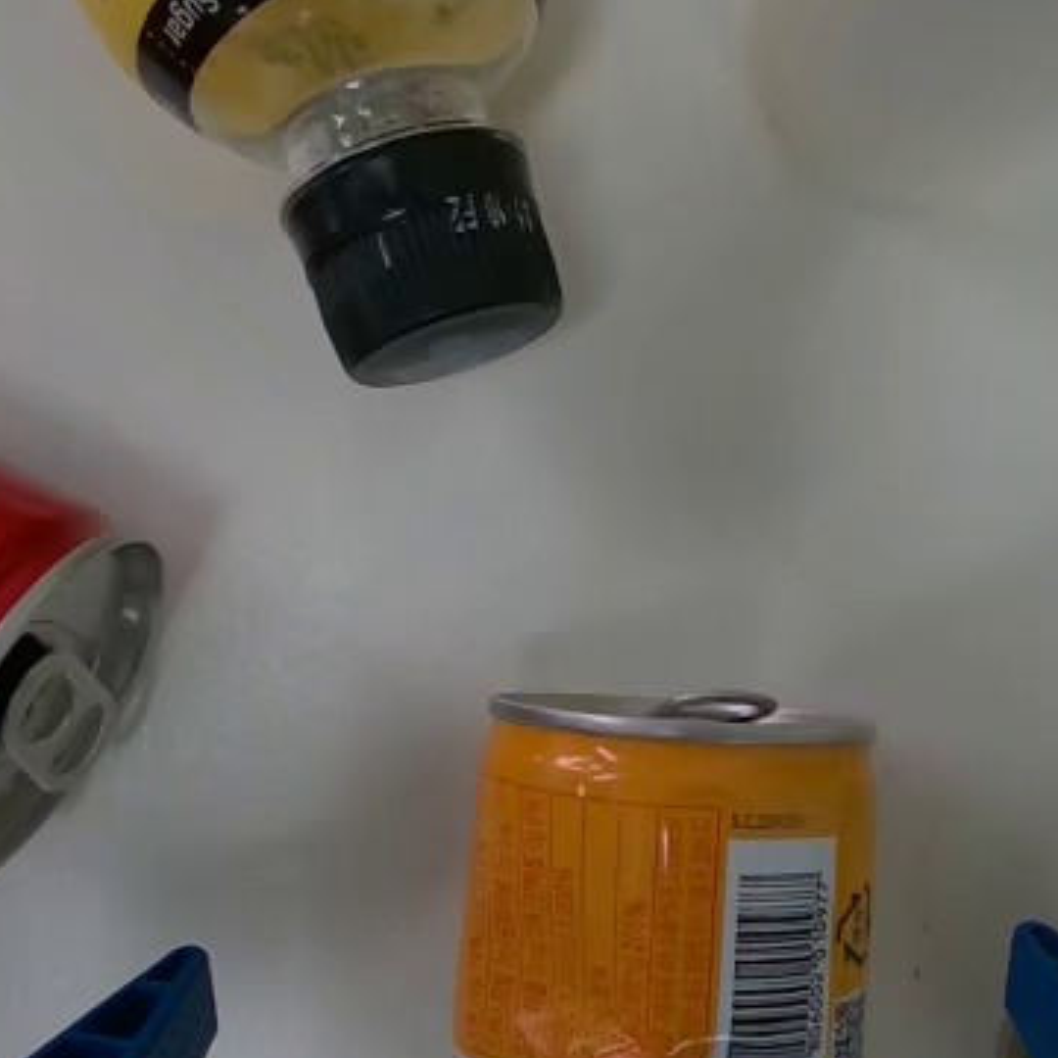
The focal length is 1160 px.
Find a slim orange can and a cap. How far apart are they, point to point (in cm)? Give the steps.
Slim orange can: at (662, 994), depth ≈ 13.1 cm
Cap: at (424, 257), depth ≈ 13.6 cm
Offset across the image ≈ 9.0 cm
Depth offset = 13.6 - 13.1 = 0.5 cm
Total distance = √(offset across the image² + depth offset²) = √(9.0² + 0.5²) = 9.0 cm
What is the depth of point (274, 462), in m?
0.180
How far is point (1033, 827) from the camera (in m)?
0.186
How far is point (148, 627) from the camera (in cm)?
17.0
